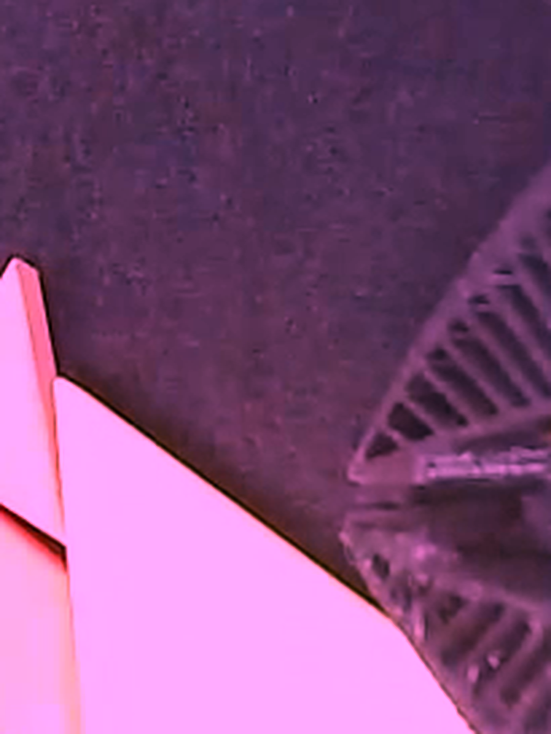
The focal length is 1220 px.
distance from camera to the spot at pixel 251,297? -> Looking through the camera, the spot at pixel 251,297 is about 18.6 centimeters away.
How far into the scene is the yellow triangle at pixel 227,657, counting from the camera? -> Seen from the camera, the yellow triangle at pixel 227,657 lies at a depth of 16.9 centimeters.
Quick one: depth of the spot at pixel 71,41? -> The depth of the spot at pixel 71,41 is 21.0 centimeters.
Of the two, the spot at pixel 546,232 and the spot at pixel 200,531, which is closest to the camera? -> Between the spot at pixel 546,232 and the spot at pixel 200,531, the one that comes first in depth is the spot at pixel 546,232.
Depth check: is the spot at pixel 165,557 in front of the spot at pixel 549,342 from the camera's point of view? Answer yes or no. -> no
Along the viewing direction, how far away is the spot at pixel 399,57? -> The estimated depth of the spot at pixel 399,57 from the camera is 19.1 centimeters.
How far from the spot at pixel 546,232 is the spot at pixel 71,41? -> distance from the spot at pixel 71,41 to the spot at pixel 546,232 is roughly 13.1 centimeters
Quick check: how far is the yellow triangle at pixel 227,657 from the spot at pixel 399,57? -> Between the yellow triangle at pixel 227,657 and the spot at pixel 399,57, the distance is 9.4 centimeters.
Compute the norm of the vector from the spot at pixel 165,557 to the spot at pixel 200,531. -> Going straight from the spot at pixel 165,557 to the spot at pixel 200,531 covers 0.6 centimeters.
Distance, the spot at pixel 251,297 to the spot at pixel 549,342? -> The distance of the spot at pixel 251,297 from the spot at pixel 549,342 is about 8.9 centimeters.
